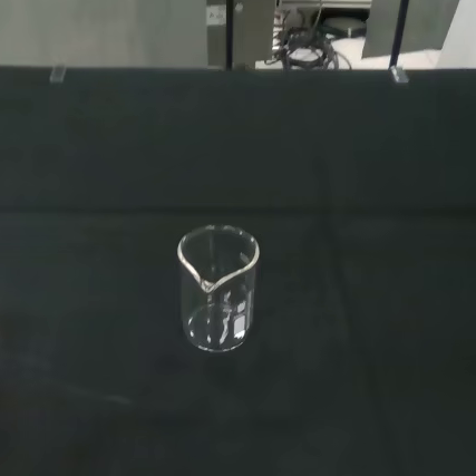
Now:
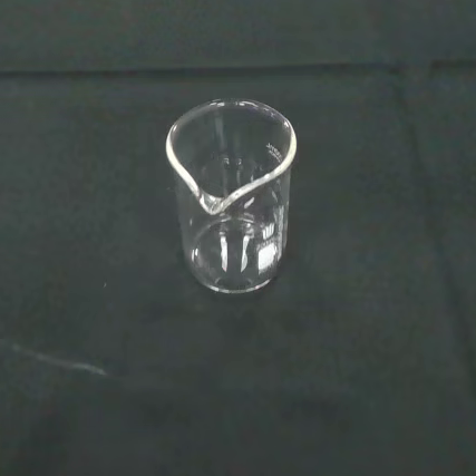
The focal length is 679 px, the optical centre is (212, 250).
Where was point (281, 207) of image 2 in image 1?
[249, 292]
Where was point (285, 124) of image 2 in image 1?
[252, 240]
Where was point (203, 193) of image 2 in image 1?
[202, 279]
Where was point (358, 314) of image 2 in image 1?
[299, 367]
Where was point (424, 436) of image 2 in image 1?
[342, 440]
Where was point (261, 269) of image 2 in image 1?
[235, 335]
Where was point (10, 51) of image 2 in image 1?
[53, 193]
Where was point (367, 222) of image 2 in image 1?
[305, 309]
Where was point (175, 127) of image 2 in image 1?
[184, 239]
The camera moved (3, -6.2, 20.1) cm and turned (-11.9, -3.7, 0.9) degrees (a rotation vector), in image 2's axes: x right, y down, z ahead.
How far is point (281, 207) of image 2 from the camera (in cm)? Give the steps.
In image 1: (249, 292)
Lens distortion: small
With the camera's turn undone = (249, 292) rotated by (11.9, 3.7, -0.9) degrees = (293, 149)
Disparity in y = 149 - 207 = -58 px
Pixels from centre = 149 - 250 = -101 px
Depth = (focal length * move down - pixels from centre * move ahead) / disparity = (679 * (-6.2) - (-101) * 20.1) / (-58) = (-4209.8 - (-2030.1)) / (-58) = -2179.7 / (-58) = 37.6 cm
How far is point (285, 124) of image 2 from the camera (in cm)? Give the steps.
In image 1: (252, 240)
Lens distortion: small
With the camera's turn undone = (252, 240) rotated by (11.9, 3.7, -0.9) degrees = (297, 95)
Disparity in y = 95 - 124 = -29 px
Pixels from centre = 95 - 250 = -155 px
Depth = (focal length * move down - pixels from centre * move ahead) / disparity = (679 * (-6.2) - (-155) * 20.1) / (-29) = (-4209.8 - (-3115.5)) / (-29) = -1094.3 / (-29) = 37.7 cm
